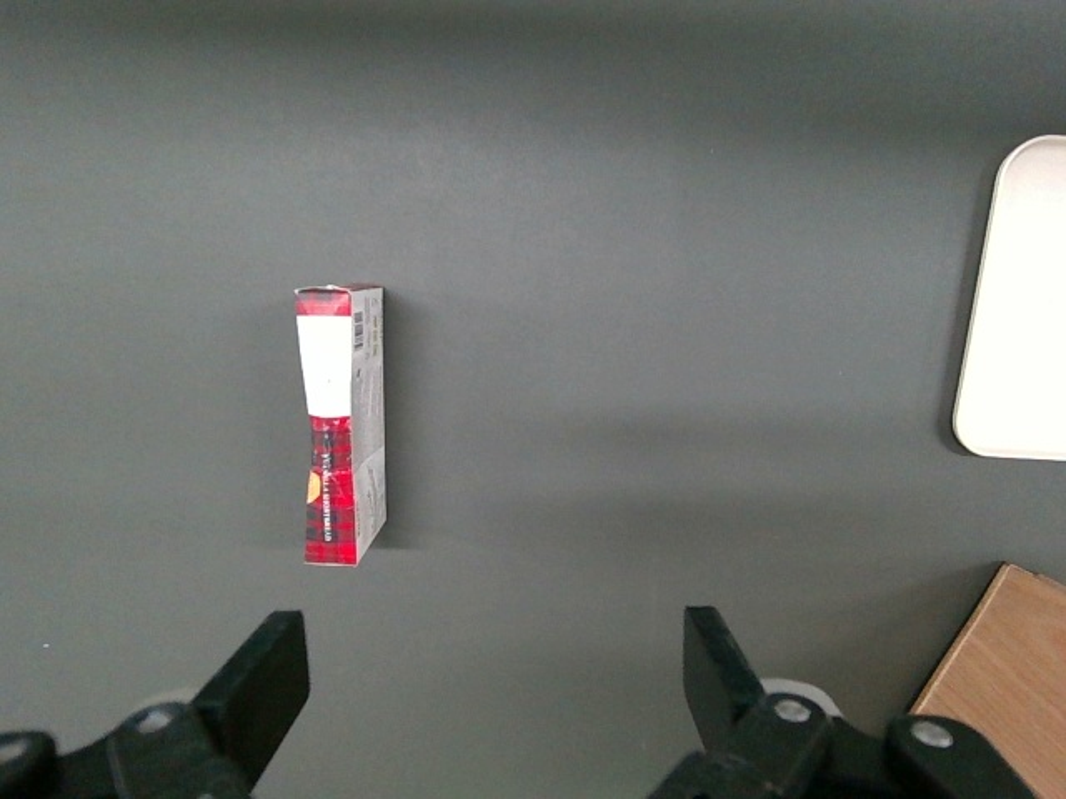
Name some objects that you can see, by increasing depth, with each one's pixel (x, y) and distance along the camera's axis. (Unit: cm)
- red and white box: [340, 328]; 43.5 cm
- brown wooden board: [1003, 676]; 53.3 cm
- white tray: [1011, 395]; 54.5 cm

